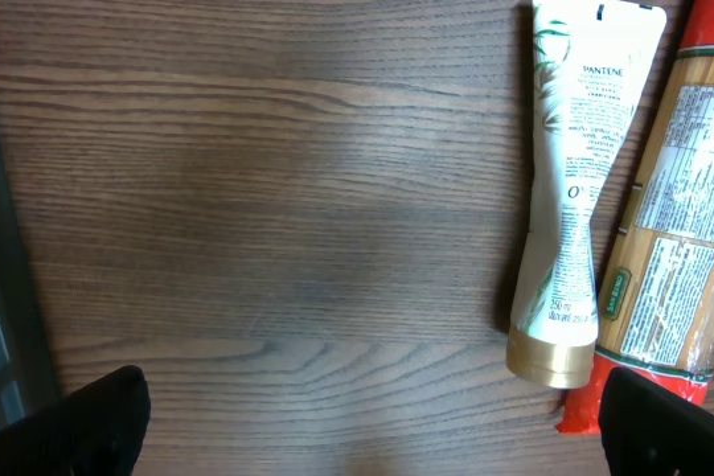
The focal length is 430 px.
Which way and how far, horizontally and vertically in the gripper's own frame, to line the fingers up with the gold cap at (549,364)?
Move the gripper 10.0 centimetres right and 9.3 centimetres down.
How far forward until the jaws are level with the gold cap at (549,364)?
11.0 centimetres more.
